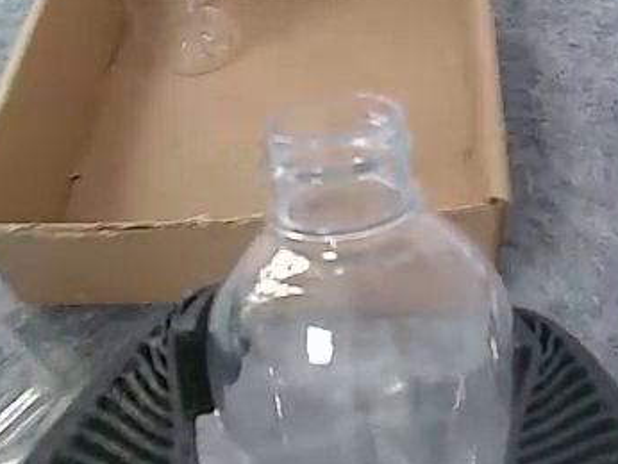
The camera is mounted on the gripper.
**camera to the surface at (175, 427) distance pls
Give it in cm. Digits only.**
10.3

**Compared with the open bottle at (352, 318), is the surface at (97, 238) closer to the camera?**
no

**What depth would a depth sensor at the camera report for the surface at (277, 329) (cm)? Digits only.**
11.6

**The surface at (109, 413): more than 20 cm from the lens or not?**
no

